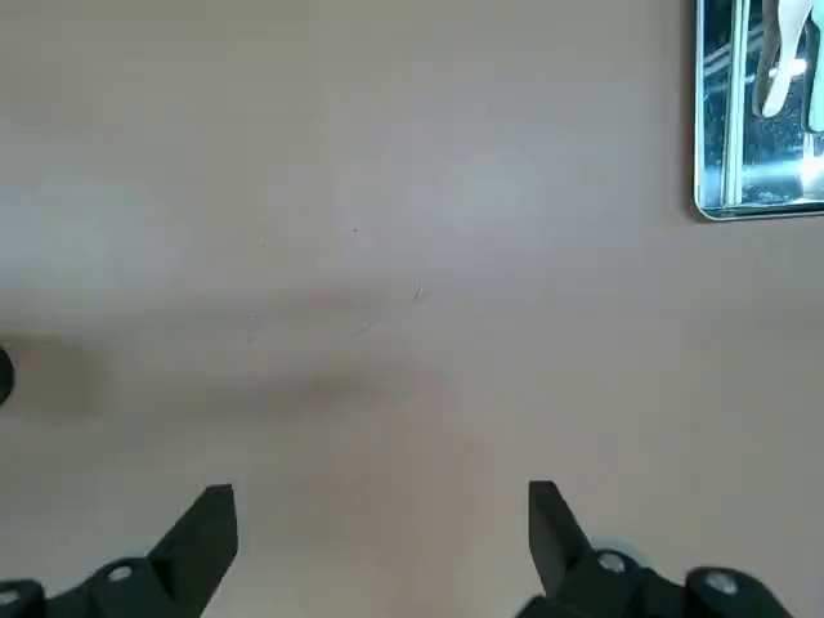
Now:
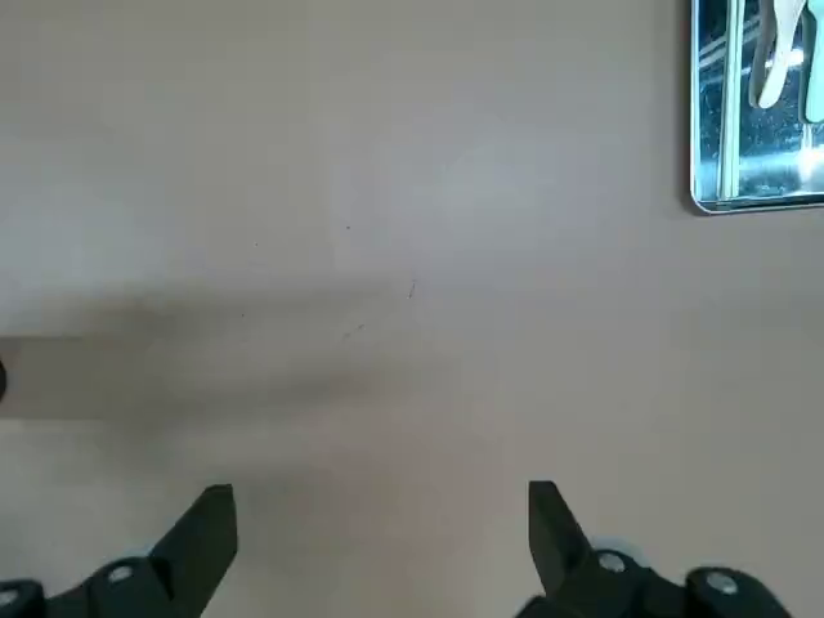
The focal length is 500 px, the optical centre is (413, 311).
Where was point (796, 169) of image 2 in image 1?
[798, 177]
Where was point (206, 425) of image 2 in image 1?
[210, 424]
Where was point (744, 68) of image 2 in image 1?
[748, 77]
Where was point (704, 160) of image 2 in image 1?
[708, 167]
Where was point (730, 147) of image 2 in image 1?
[734, 155]
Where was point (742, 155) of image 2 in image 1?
[745, 162]
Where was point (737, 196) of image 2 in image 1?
[740, 203]
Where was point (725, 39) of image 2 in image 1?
[729, 47]
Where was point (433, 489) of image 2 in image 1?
[435, 491]
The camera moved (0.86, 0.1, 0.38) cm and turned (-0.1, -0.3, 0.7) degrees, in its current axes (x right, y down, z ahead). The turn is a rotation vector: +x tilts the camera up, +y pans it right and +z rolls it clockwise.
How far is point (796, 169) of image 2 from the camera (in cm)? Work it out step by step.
Match in image 1: (798, 177)
Lens distortion: small
Corrected for the turn = (798, 177) rotated by (0.1, 0.3, -0.7) degrees = (801, 171)
Disparity in x = 801 - 796 = 5 px, too small to triangulate
Estimated depth ~ 54.4 cm
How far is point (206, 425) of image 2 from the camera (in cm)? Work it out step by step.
Match in image 1: (210, 424)
Lens distortion: small
Corrected for the turn = (210, 424) rotated by (0.1, 0.3, -0.7) degrees = (215, 425)
Disparity in x = 215 - 206 = 9 px, too small to triangulate
Estimated depth ~ 58.2 cm
